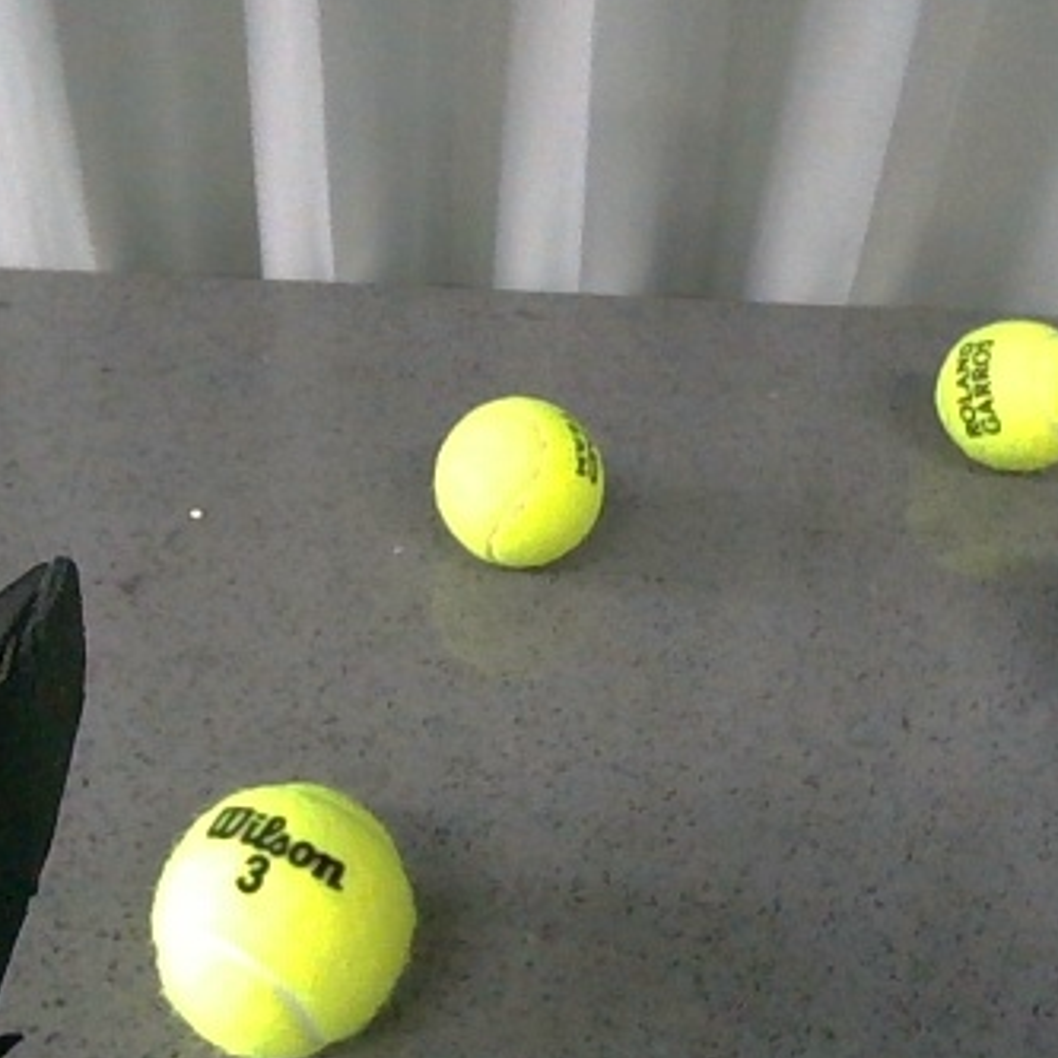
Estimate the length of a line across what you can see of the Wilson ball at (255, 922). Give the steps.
Real size ≈ 6.9 cm
Edges: (150, 922), (417, 922)
Apparent size = 417 - 150 = 267 px
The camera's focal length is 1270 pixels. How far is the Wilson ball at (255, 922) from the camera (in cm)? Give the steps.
Distance = focal length * real size / apparent size = 1270 * 6.9 / 267 = 32.8 cm
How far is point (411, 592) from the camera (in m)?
0.496
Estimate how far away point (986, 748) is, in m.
0.445
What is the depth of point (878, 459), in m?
0.593
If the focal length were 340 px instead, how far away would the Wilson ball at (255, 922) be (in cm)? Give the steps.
Distance = focal length * real size / apparent size = 340 * 6.9 / 267 = 8.8 cm
